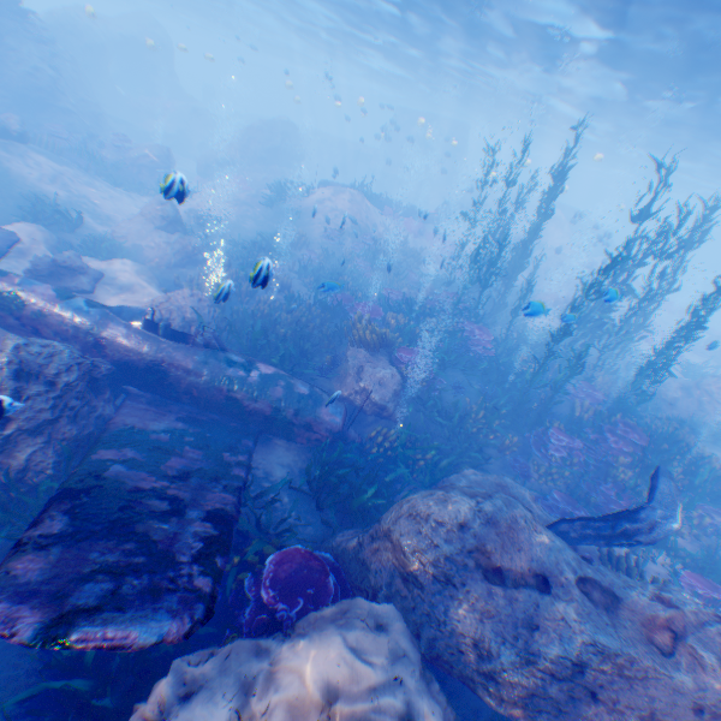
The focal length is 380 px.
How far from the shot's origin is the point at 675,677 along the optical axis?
4.84 meters

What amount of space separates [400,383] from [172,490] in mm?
6769

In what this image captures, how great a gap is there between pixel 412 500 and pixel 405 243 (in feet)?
67.6

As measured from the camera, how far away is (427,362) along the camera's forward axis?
481 inches

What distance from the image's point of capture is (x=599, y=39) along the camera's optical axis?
16.2 meters

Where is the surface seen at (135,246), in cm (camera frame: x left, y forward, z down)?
(870, 1505, -438)

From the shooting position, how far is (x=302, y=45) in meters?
39.5

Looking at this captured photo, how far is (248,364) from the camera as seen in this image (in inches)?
344

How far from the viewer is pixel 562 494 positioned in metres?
10.2

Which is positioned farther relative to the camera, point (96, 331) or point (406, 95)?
point (406, 95)

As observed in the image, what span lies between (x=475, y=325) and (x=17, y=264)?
49.4ft

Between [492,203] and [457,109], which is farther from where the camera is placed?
[457,109]

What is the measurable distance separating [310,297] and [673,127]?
27.5 metres

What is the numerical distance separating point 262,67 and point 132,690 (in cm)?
9518

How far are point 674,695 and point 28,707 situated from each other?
25.2 ft

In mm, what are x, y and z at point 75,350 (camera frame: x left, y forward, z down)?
(4925, 6728, -171)

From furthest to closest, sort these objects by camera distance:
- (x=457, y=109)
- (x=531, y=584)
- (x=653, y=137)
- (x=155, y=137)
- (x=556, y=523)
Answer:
(x=457, y=109) → (x=155, y=137) → (x=653, y=137) → (x=556, y=523) → (x=531, y=584)

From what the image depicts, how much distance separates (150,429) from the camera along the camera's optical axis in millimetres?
7142

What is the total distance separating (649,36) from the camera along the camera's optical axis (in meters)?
14.7

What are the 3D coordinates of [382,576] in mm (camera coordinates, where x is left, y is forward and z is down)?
(-349, 5929, 3346)

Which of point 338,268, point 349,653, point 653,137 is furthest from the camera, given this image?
point 653,137

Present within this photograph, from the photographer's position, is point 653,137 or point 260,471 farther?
point 653,137

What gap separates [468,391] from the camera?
1314 centimetres
